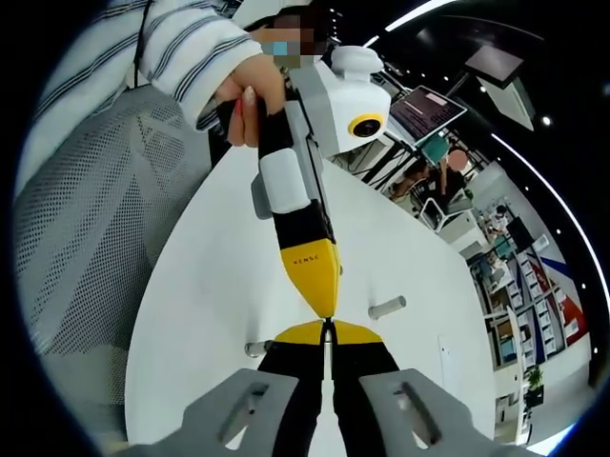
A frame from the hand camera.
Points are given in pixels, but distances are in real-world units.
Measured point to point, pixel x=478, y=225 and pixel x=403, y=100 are 414 centimeters apart.
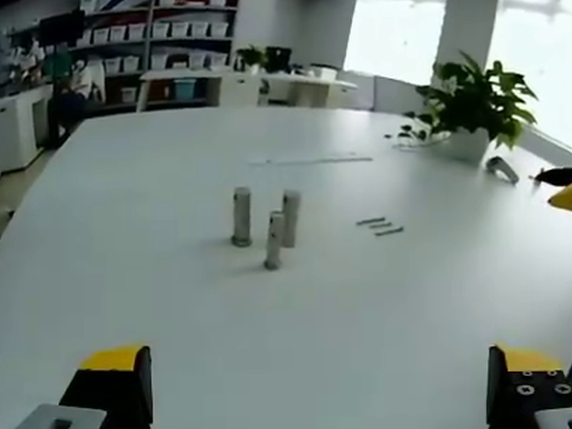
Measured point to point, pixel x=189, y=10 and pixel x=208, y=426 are 570 centimeters apart.
